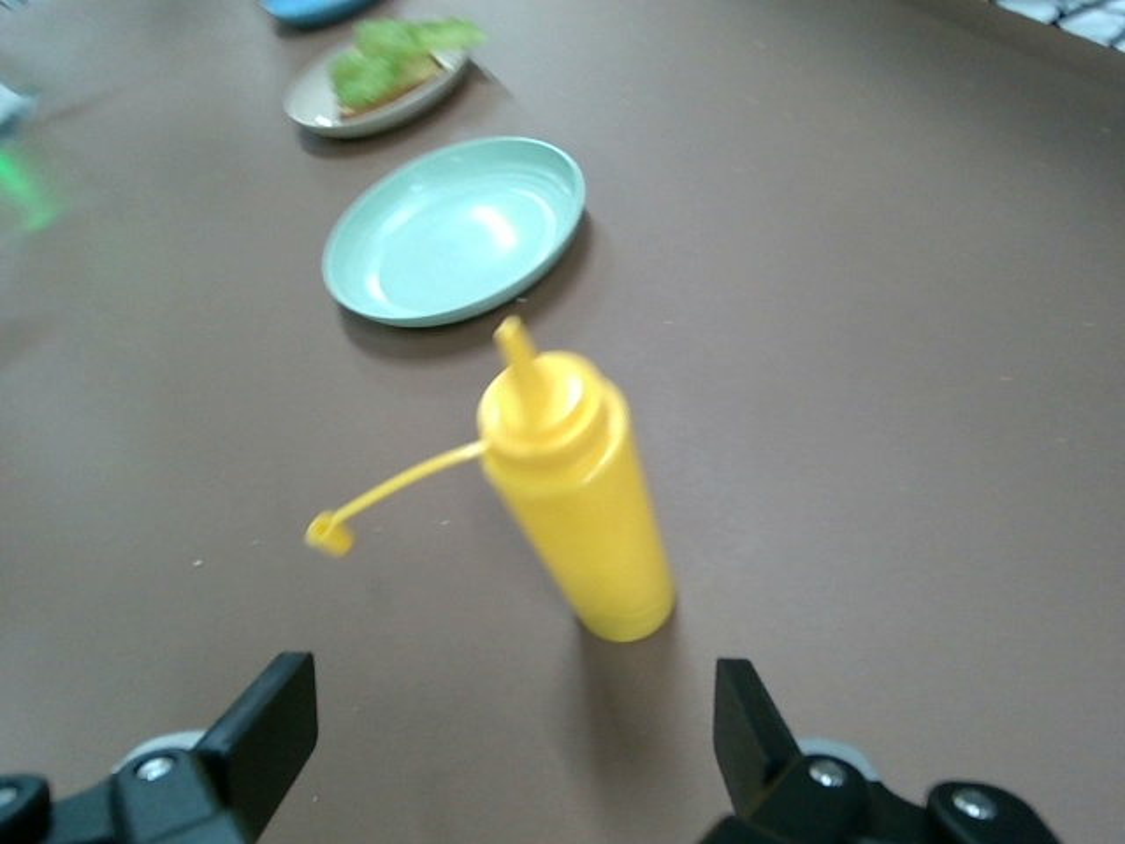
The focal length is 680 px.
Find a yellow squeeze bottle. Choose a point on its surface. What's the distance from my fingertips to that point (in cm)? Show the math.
Where the fingertips would meet: pixel (522, 672), depth ≈ 16.4 cm
Yellow squeeze bottle: pixel (559, 461), depth ≈ 19.6 cm
Forward = object depth − fingertip depth = 19.6 − 16.4 = 3.2 cm
Right of the fingertips ≈ 0.9 cm
Down from the fingertips ≈ -4.9 cm
Straight-line distance = √(forward² + right² + down²) = √(3.2² + 0.9² + (-4.9)²) = 5.9 cm
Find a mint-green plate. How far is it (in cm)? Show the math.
Position in the image: (466, 224)
Edges: (328, 284), (582, 182)
Size in pixels = √((582 − 328)² + (284 − 182)²) = 274 px
Real size ≈ 19.6 cm
Distance from the camera = focal length × real size ÷ size in pixels = 680 × 19.6 ÷ 274 = 48.6 cm
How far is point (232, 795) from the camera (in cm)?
11.3
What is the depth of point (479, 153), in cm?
54.8
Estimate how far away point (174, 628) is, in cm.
37.4
